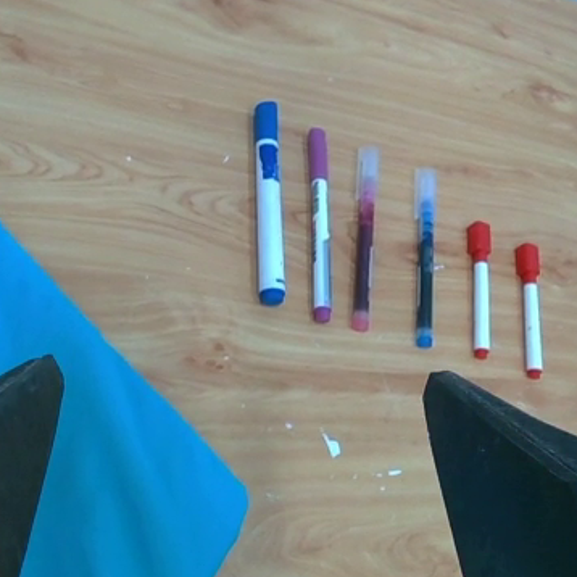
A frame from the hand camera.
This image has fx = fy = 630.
How far away from the fingertips is the purple pen near (x=318, y=137)?
The separation between the fingertips and the purple pen near (x=318, y=137) measures 31.4 cm.
how much left or right till im lined up with the red-tipped white pen near (x=529, y=266)
The left/right displacement of the red-tipped white pen near (x=529, y=266) relative to the tool tip is 20.5 cm right.
Question for the scene: gripper goes 17 cm ahead in its facing direction — is the blue pen near (x=268, y=129) still beyond it? Reply YES or NO.
YES
In image terms, is the blue pen near (x=268, y=129) left of the end effector? Reply YES or NO.
NO
Measured only along the gripper's pointing direction, how far away from the fingertips is the red-tipped white pen near (x=529, y=266)?
Along the tool axis, the red-tipped white pen near (x=529, y=266) sits beyond the tool tip by 23.8 cm.
